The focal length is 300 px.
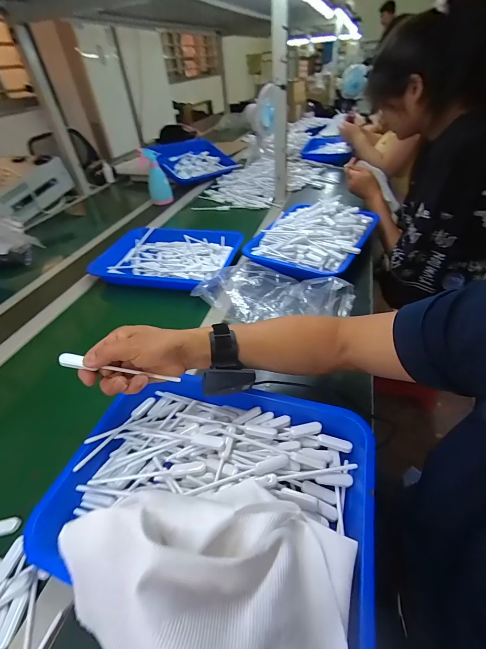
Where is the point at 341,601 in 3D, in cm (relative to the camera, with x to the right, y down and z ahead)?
(8.4, 23.5, 25.5)

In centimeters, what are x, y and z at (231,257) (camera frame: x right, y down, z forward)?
(-3.2, -17.9, 80.1)

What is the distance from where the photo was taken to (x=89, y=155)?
1.925m

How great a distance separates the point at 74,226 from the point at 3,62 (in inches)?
62.08

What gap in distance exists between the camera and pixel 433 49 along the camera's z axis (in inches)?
27.79

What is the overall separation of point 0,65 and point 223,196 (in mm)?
1919

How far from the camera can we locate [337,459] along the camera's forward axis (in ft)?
1.279

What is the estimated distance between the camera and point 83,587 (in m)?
0.228

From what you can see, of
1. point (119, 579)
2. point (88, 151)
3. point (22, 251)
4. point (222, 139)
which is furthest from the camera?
point (222, 139)

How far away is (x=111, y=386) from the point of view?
35.6 centimetres

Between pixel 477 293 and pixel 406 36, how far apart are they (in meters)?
0.766

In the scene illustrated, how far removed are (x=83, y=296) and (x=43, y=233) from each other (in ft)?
2.076

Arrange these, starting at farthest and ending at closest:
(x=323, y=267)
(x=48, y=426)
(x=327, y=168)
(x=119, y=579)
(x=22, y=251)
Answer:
(x=327, y=168) → (x=22, y=251) → (x=323, y=267) → (x=48, y=426) → (x=119, y=579)

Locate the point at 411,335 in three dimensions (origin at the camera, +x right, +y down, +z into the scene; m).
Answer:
(0.173, 0.011, 0.307)

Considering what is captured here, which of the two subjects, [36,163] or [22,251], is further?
[36,163]

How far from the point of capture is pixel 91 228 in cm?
131.4

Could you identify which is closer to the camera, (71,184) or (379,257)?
(379,257)

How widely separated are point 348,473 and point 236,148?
194.3 centimetres

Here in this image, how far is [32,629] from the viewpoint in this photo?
0.303 m

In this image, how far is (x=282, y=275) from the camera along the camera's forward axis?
693mm

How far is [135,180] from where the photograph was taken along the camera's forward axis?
4.876ft

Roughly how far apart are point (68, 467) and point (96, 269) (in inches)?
20.90
